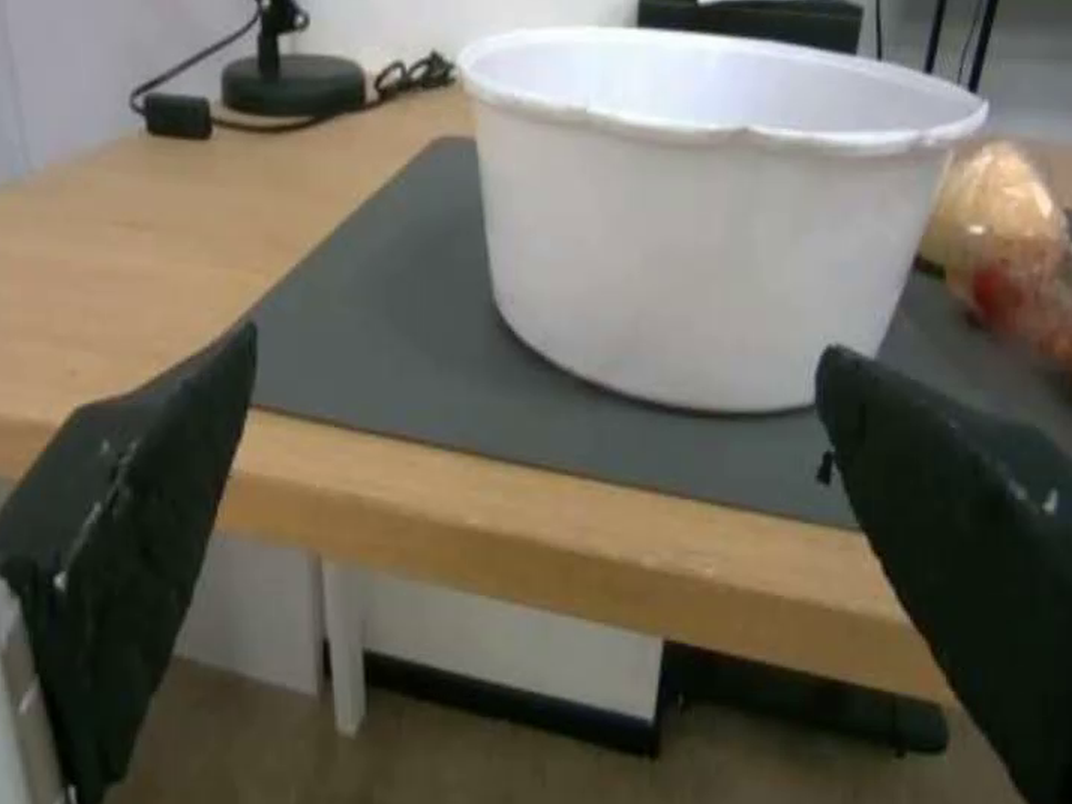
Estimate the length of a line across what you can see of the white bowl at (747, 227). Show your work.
True size ≈ 17.5 cm
Endpoints: (484, 192), (913, 250)
Size in the image = √((913 − 484)² + (250 − 192)²) = 433 px
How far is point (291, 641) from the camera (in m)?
1.209
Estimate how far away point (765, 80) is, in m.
0.421
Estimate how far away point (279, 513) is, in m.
0.281
